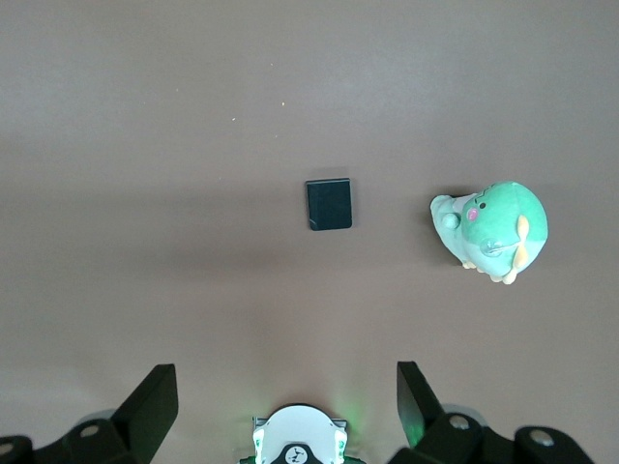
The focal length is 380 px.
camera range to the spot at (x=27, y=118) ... 23.7 in
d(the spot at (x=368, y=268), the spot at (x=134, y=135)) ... 17.7 in
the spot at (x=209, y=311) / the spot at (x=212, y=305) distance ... 0.5 in
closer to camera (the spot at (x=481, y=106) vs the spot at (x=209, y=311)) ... the spot at (x=481, y=106)
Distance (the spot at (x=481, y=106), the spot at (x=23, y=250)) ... 32.3 in
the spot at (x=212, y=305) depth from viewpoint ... 27.0 in
